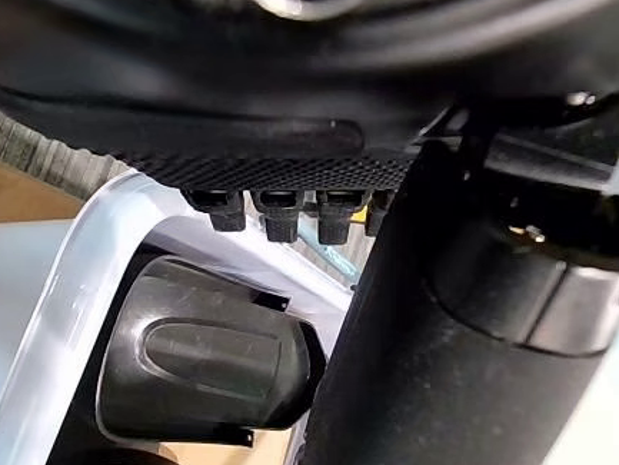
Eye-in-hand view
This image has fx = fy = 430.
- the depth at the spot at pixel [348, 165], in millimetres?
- 91 mm
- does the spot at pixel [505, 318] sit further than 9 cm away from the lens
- Nope
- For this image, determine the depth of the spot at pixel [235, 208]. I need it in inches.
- 5.7 in
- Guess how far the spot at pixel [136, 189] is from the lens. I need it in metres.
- 0.246 m
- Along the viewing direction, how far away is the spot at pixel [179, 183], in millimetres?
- 106 mm
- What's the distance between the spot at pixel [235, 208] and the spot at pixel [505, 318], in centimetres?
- 10.1 cm
